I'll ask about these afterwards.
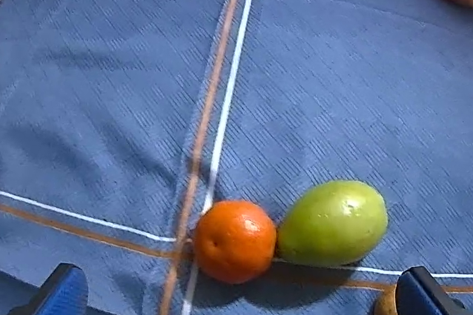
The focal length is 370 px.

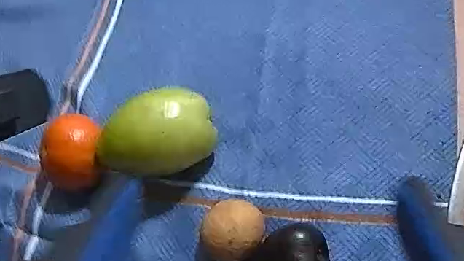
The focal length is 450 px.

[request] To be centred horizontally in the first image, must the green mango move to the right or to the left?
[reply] Left
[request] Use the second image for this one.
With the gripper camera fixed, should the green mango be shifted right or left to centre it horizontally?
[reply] Right
